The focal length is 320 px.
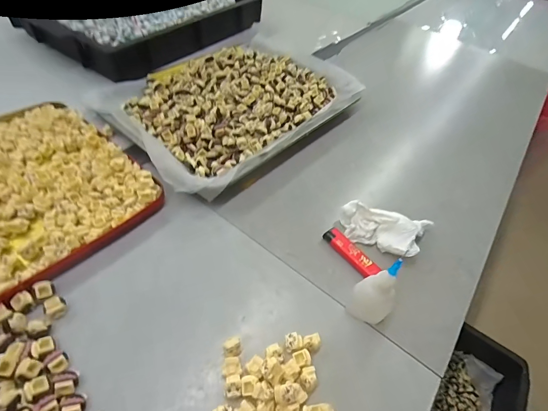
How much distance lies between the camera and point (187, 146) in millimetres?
404

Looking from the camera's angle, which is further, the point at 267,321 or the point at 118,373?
the point at 267,321

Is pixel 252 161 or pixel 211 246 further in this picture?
pixel 252 161

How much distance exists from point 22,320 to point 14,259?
0.07 meters

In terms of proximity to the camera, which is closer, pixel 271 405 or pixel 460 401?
pixel 271 405

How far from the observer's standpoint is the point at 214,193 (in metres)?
0.36

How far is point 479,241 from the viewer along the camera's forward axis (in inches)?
14.76

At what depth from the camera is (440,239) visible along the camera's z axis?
1.221 ft

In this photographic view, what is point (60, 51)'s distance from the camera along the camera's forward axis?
54.1cm

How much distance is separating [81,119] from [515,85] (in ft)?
6.47

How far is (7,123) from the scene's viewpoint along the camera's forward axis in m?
0.40

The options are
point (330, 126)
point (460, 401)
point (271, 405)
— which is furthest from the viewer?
point (460, 401)

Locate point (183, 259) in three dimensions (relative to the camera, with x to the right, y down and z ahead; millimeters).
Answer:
(-90, 54, 319)

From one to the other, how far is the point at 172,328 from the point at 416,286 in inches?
9.57

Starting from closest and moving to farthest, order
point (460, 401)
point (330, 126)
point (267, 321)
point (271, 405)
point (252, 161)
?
1. point (271, 405)
2. point (267, 321)
3. point (252, 161)
4. point (330, 126)
5. point (460, 401)

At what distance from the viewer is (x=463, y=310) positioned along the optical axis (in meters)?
0.32

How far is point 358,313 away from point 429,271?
0.10 m

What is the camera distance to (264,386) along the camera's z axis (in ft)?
0.78

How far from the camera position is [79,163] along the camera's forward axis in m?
0.37

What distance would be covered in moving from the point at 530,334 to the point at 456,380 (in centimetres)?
44.0

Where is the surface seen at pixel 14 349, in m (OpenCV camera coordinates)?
(-0.192, 0.106, 0.236)

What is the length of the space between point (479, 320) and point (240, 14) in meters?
1.25

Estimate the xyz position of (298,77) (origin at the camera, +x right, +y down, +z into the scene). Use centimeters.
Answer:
(4.1, -21.4, 53.4)
